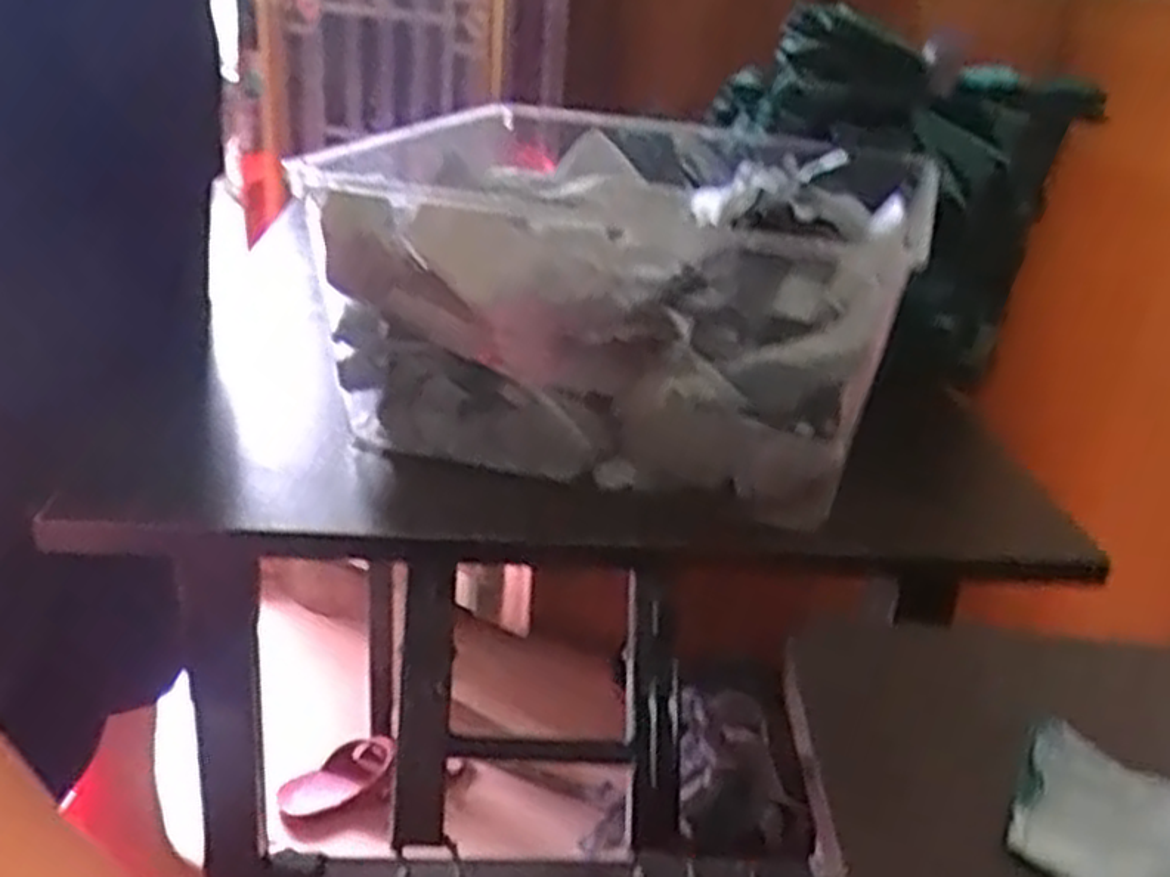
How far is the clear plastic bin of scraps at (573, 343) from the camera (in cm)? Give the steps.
Edge pixels: (285, 171), (926, 262)
Physical size ≈ 37.8 cm
Apparent size = sqrt((926 - 285)^2 + (262 - 171)^2) = 647 px
Focal length ≈ 1130 px
Depth = focal length * physical size / apparent size = 1130 * 37.8 / 647 = 66.0 cm
